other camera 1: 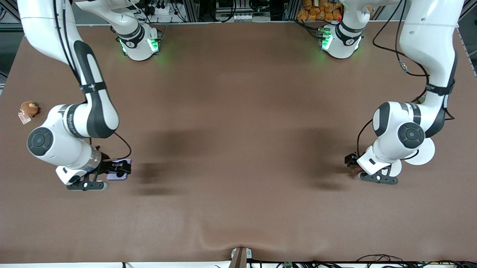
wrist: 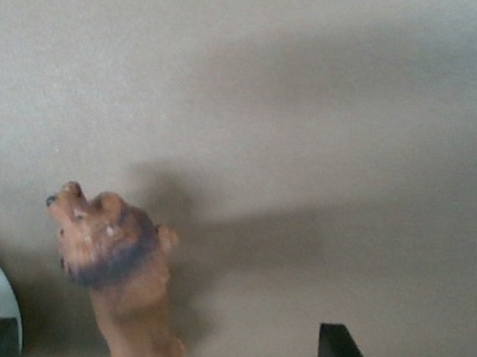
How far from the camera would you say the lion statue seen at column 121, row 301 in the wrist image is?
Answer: 18.0cm
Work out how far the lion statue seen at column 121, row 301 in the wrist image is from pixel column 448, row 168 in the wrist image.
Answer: 15.3cm
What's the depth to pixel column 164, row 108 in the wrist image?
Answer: 22.8cm
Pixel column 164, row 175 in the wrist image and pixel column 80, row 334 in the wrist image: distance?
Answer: 9.1cm
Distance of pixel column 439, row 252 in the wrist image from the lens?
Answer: 24.0cm
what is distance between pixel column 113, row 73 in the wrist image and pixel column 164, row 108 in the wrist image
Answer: 2.8cm
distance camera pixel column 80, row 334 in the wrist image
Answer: 24.8cm
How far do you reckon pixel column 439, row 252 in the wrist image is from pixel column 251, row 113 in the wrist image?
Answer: 10.7cm
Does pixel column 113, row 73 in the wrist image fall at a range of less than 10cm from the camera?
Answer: no
